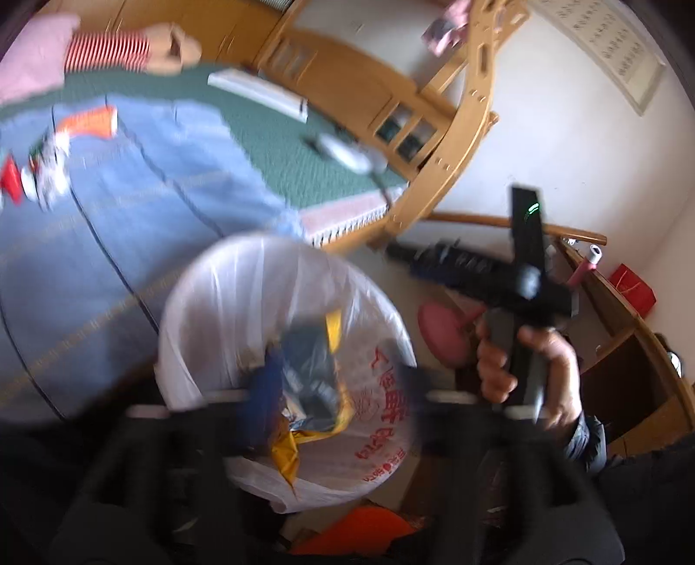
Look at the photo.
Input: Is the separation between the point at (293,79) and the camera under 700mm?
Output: No
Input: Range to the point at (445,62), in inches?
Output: 35.7in
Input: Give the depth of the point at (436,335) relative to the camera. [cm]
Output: 120.3cm
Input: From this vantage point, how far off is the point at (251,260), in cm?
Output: 28.1cm
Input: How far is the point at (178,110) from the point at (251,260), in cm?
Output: 57.6cm
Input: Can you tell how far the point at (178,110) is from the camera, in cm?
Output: 50.1cm
